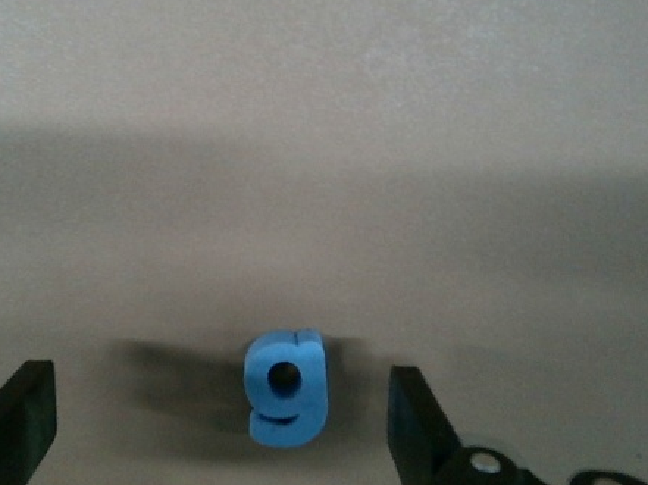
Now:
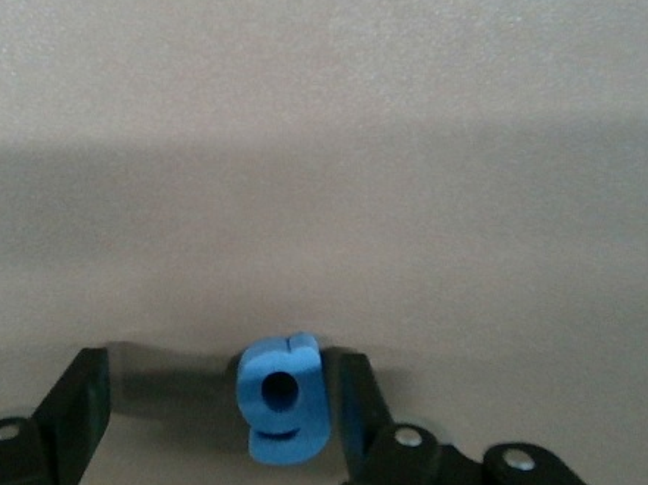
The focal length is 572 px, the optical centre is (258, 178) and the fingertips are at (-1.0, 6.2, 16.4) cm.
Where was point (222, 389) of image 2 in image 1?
[222, 370]
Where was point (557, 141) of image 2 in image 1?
[558, 182]
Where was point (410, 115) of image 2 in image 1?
[426, 141]
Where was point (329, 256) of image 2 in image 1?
[335, 256]
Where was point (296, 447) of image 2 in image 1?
[295, 431]
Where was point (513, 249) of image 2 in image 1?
[508, 273]
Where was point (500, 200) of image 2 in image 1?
[500, 228]
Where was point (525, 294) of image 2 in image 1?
[513, 315]
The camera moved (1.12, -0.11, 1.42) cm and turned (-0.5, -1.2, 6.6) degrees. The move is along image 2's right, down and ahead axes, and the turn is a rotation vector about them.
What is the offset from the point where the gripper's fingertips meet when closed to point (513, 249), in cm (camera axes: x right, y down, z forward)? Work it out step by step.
Match in image 1: (508, 273)
Lens distortion: small
Corrected for the turn = (508, 273) rotated by (0.5, 1.2, -6.6) degrees = (531, 238)
Parallax in x = 531 − 513 = 18 px
Pixels from centre = 531 − 258 = 273 px
Depth = (focal length × move right − pixels from centre × move ahead) ÷ parallax = (572 × 1.12 − 273 × 1.42) ÷ 18 = (640.64 − 387.66) ÷ 18 = 252.98 ÷ 18 = 14.1 cm
Right of the camera = (x − centre x) × depth ÷ focal length = (513 − 258) × 14.1 ÷ 572 = 6.3 cm
Down from the camera = (y − centre y) × depth ÷ focal length = (249 − 178) × 14.1 ÷ 572 = 1.8 cm
Offset = (right, down, depth) − fingertips = (6.3, 1.8, 14.1) − (-1.0, 6.2, 16.4) = (7.3, -4.4, -2.3) cm
Between the fingers? no
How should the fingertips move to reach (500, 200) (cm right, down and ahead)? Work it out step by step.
Match in image 1: (500, 228)
Lens distortion: small
Corrected for the turn = (500, 228) rotated by (0.5, 1.2, -6.6) degrees = (518, 194)
Parallax in x = 518 − 500 = 18 px
Pixels from centre = 518 − 258 = 260 px
Depth = (focal length × move right − pixels from centre × move ahead) ÷ parallax = (572 × 1.12 − 260 × 1.42) ÷ 18 = (640.64 − 369.2) ÷ 18 = 271.44 ÷ 18 = 15.1 cm
Right of the camera = (x − centre x) × depth ÷ focal length = (500 − 258) × 15.1 ÷ 572 = 6.4 cm
Down from the camera = (y − centre y) × depth ÷ focal length = (200 − 178) × 15.1 ÷ 572 = 0.6 cm
Offset = (right, down, depth) − fingertips = (6.4, 0.6, 15.1) − (-1.0, 6.2, 16.4) = (7.4, -5.6, -1.3) cm
Between the fingers? no
